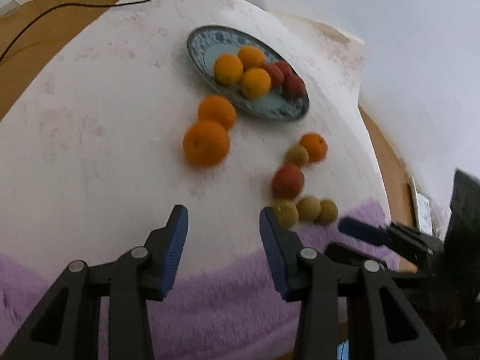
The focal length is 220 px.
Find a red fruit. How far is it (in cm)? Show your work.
Position in the image: (287, 184)
Edges: (286, 198), (290, 163)
Size in pixels = √((290 - 286)² + (198 - 163)²) = 35 px
Physical size ≈ 3.0 cm
Depth = focal length × physical size / size in pixels = 220 × 3.0 / 35 = 18.9 cm
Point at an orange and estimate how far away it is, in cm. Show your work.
Position in the image: (206, 140)
Edges: (182, 143), (229, 143)
Size in pixels = 229 - 182 = 47 px
Physical size ≈ 3.4 cm
Depth = focal length × physical size / size in pixels = 220 × 3.4 / 47 = 15.9 cm
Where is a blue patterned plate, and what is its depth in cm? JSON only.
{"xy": [206, 42], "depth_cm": 25.4}
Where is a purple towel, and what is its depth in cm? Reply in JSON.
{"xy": [224, 320], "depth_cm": 10.5}
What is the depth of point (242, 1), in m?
0.38
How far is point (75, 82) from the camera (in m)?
0.15
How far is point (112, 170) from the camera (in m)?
0.14
